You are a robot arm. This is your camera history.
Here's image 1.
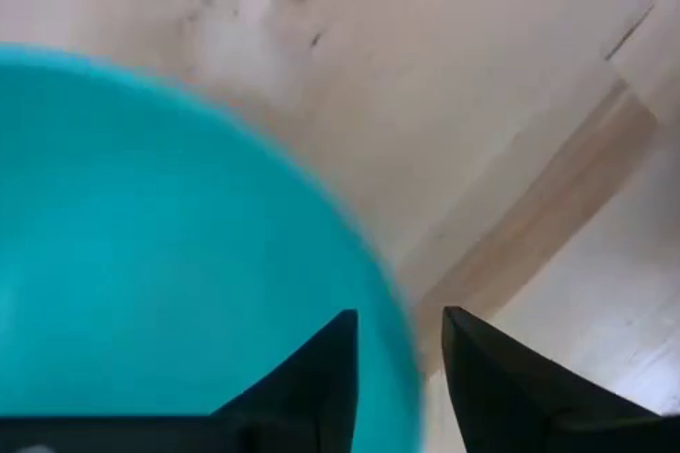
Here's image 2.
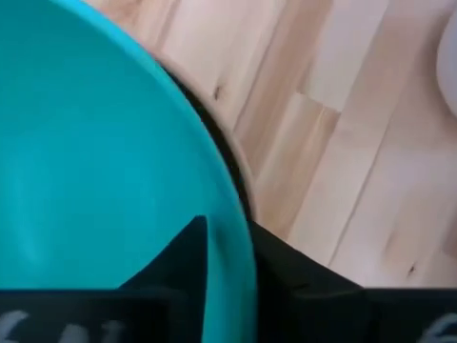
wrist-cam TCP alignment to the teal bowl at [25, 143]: Left 8.2 centimeters and up 2.2 centimeters
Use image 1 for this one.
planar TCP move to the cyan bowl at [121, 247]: Left 9.3 centimeters and up 0.4 centimeters
